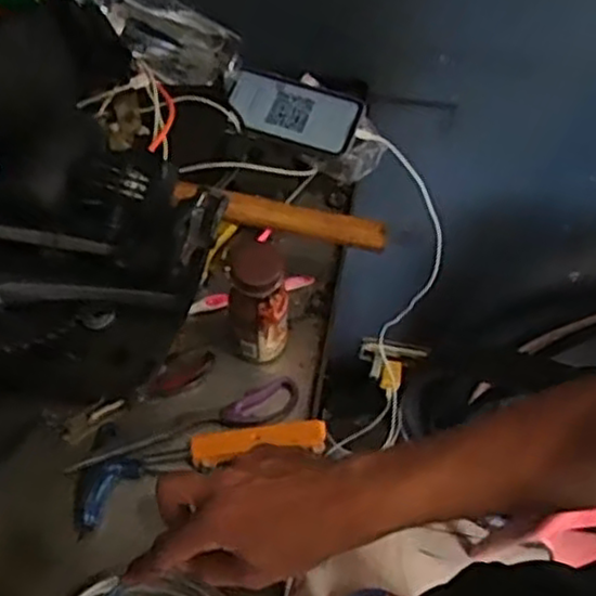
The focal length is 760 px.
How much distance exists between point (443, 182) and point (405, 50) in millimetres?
179

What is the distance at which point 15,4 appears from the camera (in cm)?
72.0

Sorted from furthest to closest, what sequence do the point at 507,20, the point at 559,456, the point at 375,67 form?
the point at 375,67
the point at 507,20
the point at 559,456

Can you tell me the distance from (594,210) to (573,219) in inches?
1.07

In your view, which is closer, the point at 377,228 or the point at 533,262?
the point at 377,228

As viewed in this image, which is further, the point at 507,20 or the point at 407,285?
the point at 407,285

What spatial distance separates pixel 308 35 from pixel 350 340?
0.616 metres

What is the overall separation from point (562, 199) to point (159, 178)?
0.530 metres

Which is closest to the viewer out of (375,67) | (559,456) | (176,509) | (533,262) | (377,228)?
(559,456)

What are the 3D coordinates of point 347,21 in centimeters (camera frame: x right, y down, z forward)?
(5.2, -29.4, 80.9)

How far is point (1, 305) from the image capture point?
1.896ft

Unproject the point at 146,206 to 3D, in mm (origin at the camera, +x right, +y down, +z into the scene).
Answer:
(-127, -77, 645)

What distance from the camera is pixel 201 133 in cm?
77.5

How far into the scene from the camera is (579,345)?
109.4cm

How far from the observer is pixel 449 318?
1.204 metres

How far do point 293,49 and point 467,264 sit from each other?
1.334ft

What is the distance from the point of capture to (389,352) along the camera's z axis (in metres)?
1.306

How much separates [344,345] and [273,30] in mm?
632

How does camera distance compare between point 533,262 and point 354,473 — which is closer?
point 354,473

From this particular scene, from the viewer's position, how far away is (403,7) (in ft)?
2.541

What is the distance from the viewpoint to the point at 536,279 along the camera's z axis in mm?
1089

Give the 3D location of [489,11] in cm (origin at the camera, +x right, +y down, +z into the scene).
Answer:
(18.8, -28.2, 74.6)

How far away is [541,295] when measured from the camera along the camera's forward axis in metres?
1.119
